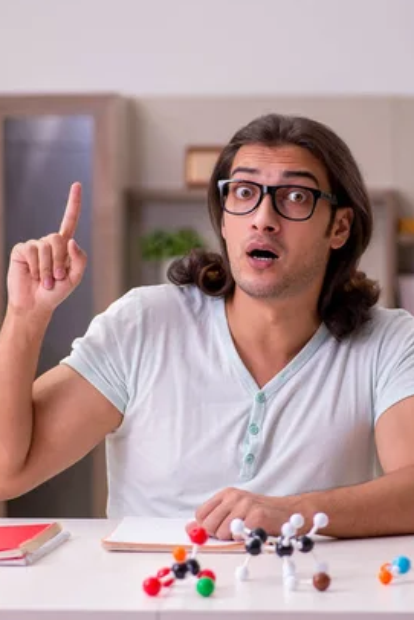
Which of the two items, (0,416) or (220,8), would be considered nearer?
(0,416)

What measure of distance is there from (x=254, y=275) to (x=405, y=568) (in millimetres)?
740

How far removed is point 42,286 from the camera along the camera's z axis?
179 centimetres

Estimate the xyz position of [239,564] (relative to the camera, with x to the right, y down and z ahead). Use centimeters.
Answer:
(4, 29, 131)

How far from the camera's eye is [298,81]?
471cm

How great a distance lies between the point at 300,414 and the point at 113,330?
0.34 metres

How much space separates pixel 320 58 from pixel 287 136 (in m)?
2.87

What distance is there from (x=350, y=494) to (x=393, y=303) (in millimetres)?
3058

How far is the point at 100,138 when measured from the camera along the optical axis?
4390 millimetres

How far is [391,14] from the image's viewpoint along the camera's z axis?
15.4 feet

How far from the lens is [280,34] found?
15.5 feet

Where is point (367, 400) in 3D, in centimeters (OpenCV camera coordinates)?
(26, 15, 187)

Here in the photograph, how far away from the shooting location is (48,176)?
443cm

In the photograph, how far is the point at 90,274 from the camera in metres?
4.41

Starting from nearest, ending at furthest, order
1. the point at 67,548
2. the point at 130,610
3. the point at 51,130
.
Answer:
the point at 130,610 → the point at 67,548 → the point at 51,130

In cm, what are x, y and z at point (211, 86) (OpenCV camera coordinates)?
(2, -91, 474)

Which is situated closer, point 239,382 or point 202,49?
point 239,382

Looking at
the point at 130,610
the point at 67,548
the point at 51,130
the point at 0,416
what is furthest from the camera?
the point at 51,130

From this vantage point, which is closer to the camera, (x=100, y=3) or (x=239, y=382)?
(x=239, y=382)

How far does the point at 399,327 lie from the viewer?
1935 millimetres

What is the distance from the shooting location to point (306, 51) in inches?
186

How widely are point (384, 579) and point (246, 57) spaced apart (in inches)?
149

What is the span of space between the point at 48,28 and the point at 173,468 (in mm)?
3341
